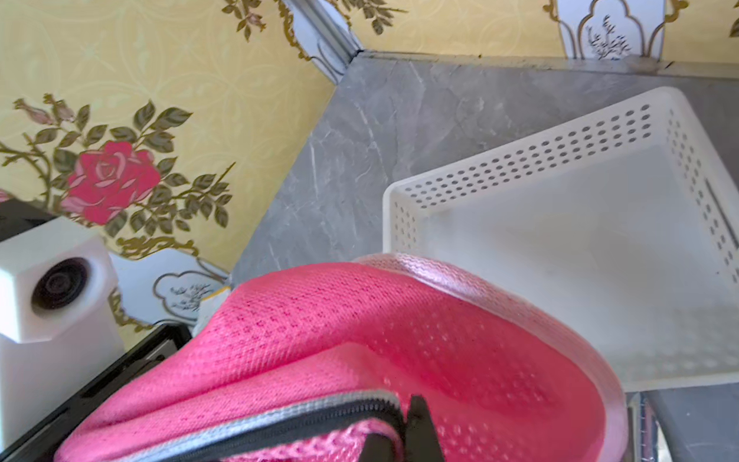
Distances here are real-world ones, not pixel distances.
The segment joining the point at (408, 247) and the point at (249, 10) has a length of 51.5 centimeters.
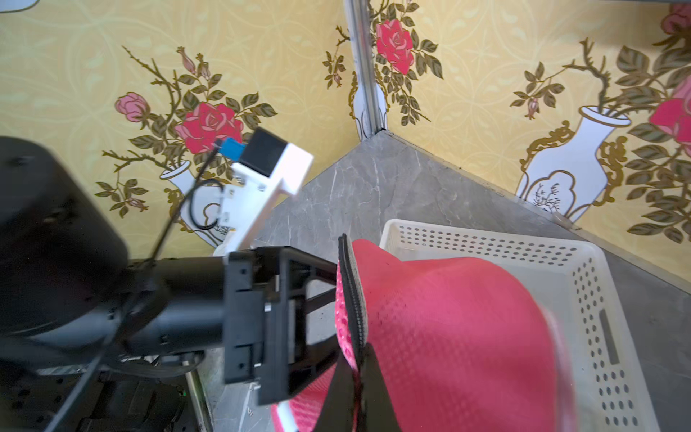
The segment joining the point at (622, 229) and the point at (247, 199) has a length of 62.6 centimeters.
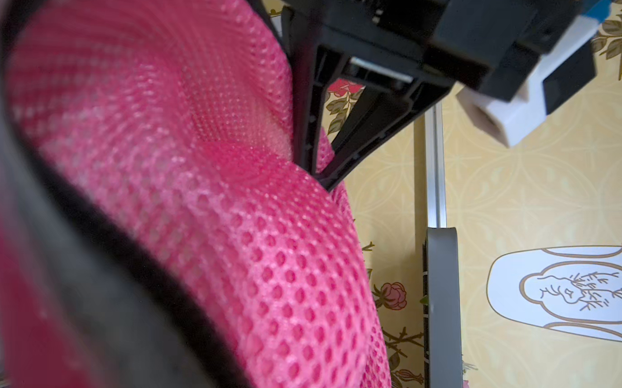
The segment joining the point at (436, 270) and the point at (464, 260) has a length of 17.9 centimeters.
